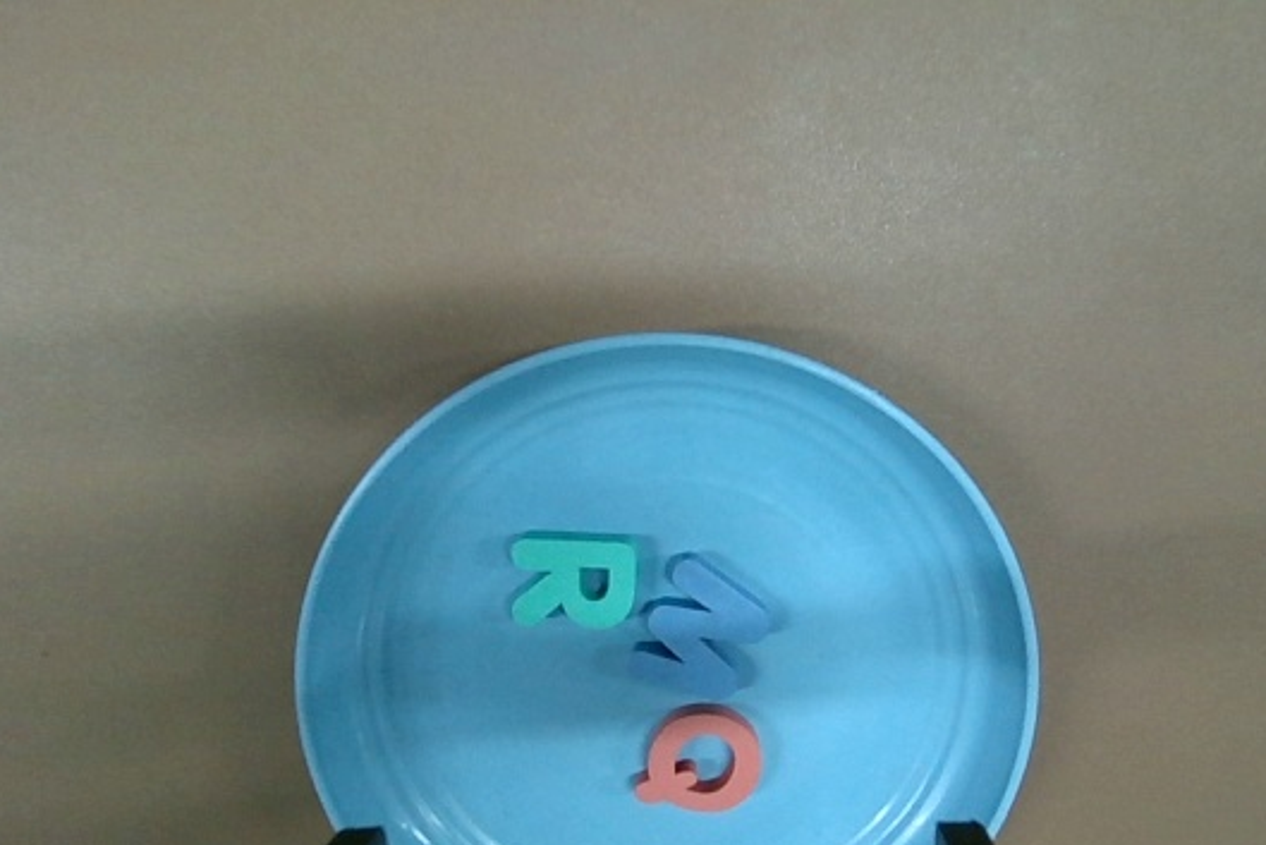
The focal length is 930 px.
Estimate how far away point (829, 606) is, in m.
0.262
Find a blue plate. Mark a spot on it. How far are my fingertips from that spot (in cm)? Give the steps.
Where the fingertips would meet: at (664, 836), depth ≈ 16.4 cm
Blue plate: at (484, 733), depth ≈ 26.8 cm
Ahead = object depth - fingertip depth = 26.8 - 16.4 = 10.4 cm
Right of the fingertips ≈ -5.9 cm
Down from the fingertips ≈ 0.8 cm
Distance = √(ahead² + right² + down²) = √(10.4² + (-5.9)² + 0.8²) = 12.0 cm
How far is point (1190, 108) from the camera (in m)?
0.239
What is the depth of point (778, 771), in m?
0.274
